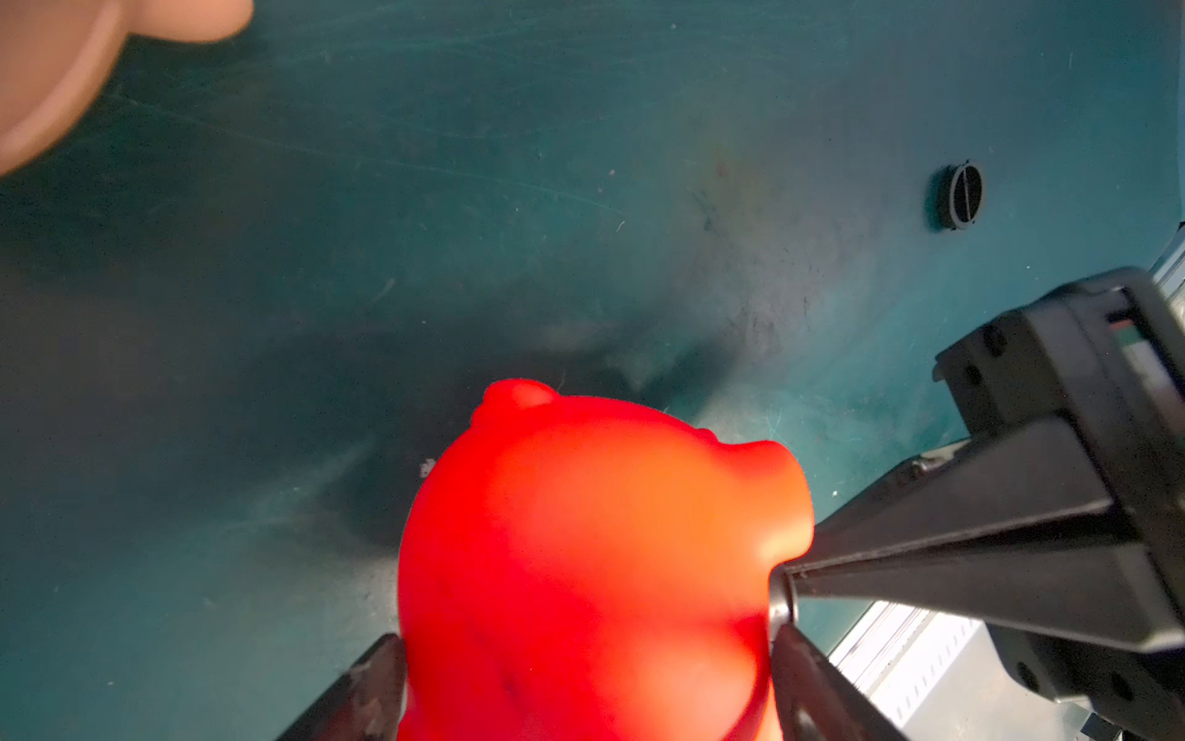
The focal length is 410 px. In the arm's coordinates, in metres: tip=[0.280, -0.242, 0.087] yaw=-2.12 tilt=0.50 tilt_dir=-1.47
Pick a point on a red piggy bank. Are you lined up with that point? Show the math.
Red piggy bank: pixel (598, 536)
Going straight down, the gripper lands at: (587, 619)
Gap right in the image ≈ 0.001 m
Gap up in the image ≈ 0.021 m
Image right, in the arm's axes = (cos(yaw), sin(yaw)) = (cos(-2.12), sin(-2.12)) = (-0.522, -0.853)
Image up, in the arm's axes = (-sin(yaw), cos(yaw)) = (0.853, -0.522)
Move = gap right · image right + gap up · image up = 0.001 · (-0.522, -0.853) + 0.021 · (0.853, -0.522) = (0.017, -0.012) m
Goal = tip + move = (0.280, -0.242) + (0.017, -0.012) = (0.297, -0.254) m
Length of the move = √(0.017² + (-0.012)²) = 0.021 m
Lined up (within 0.02 m)? 0.021 ≥ 0.02, so no
